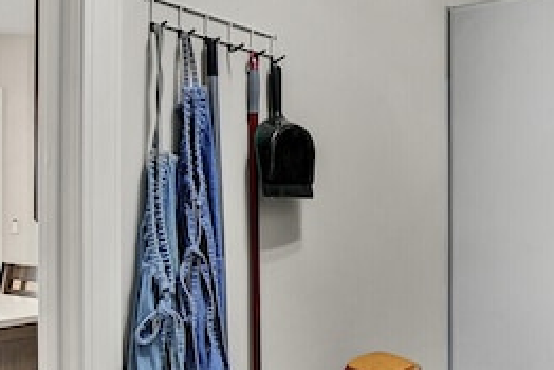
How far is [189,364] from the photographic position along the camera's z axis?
4.89 ft

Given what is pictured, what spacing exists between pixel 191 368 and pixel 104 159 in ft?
1.52

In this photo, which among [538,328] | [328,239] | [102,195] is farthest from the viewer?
[538,328]

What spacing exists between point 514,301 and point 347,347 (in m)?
0.80

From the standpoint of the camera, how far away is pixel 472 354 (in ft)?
8.76

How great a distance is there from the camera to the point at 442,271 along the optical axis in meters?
2.70

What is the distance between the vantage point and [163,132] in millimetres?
1548

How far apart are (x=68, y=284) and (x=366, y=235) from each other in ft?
3.58

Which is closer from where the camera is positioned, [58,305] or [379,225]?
[58,305]

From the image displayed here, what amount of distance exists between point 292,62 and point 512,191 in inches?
43.6

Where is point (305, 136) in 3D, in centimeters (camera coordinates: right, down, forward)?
(7, -12, 179)

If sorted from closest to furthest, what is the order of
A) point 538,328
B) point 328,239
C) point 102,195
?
point 102,195, point 328,239, point 538,328

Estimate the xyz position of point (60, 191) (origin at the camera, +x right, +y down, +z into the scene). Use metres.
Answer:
(-0.41, 0.01, 1.40)

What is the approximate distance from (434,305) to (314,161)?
107 cm

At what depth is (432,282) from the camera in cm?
262

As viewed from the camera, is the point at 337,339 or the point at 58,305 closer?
the point at 58,305

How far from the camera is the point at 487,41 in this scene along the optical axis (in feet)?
8.77

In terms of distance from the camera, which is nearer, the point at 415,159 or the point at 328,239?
the point at 328,239

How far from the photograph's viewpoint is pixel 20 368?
348cm

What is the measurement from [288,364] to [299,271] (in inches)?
9.7

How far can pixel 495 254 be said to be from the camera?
2.62m

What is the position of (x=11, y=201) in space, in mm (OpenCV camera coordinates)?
(-2496, 165, 6965)

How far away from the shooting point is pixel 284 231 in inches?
74.1
